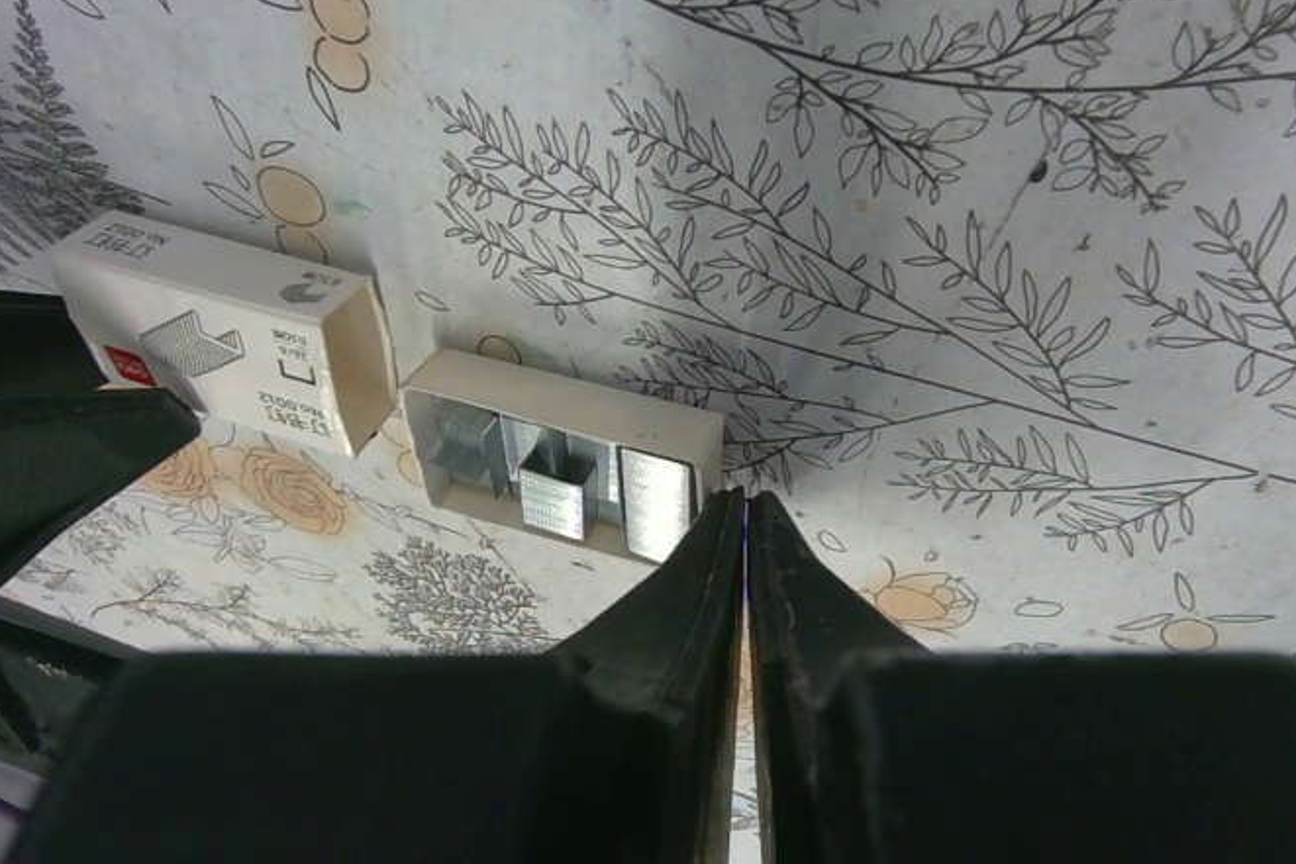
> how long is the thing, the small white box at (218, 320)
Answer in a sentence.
Measured along its longest side, the small white box at (218, 320) is about 5.8cm.
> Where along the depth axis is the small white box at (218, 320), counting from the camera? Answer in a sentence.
The distance between the camera and the small white box at (218, 320) comes out to 14.1cm.
